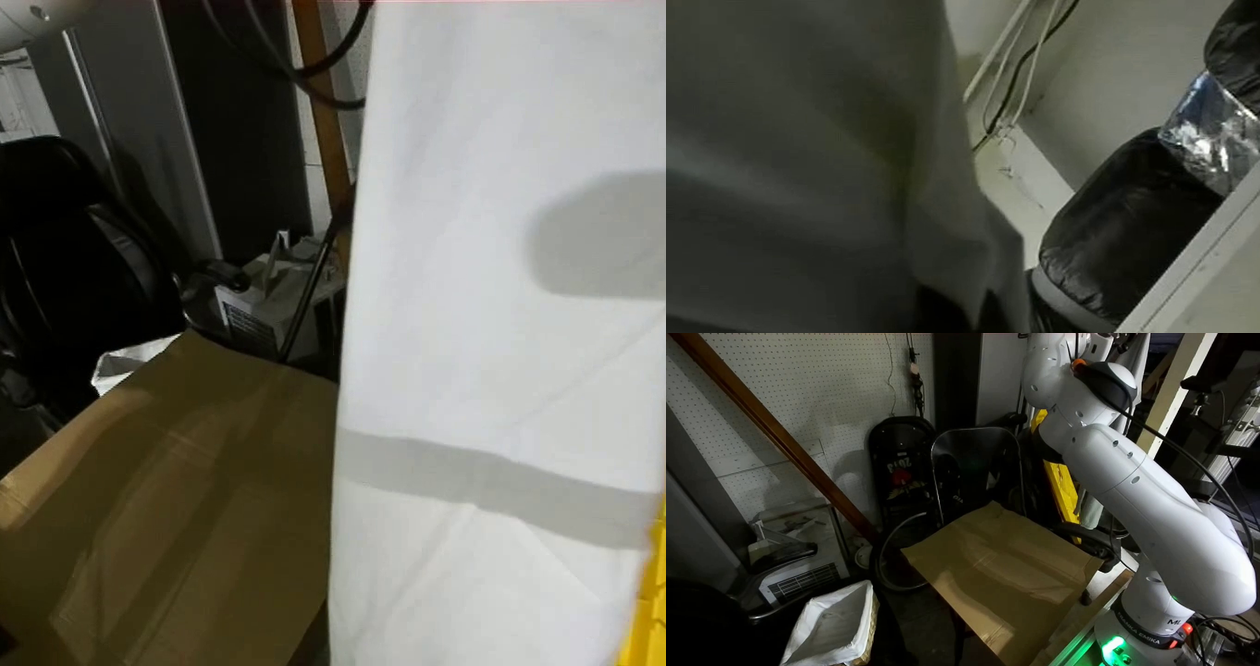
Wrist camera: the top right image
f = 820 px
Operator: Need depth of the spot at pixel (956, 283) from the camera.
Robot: Approximately 0.158 metres.
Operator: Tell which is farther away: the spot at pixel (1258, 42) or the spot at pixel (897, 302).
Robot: The spot at pixel (1258, 42).
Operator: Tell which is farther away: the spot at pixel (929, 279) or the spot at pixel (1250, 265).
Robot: The spot at pixel (1250, 265).
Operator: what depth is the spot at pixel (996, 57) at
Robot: Approximately 2.405 metres.
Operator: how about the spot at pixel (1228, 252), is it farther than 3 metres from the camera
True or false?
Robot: False.
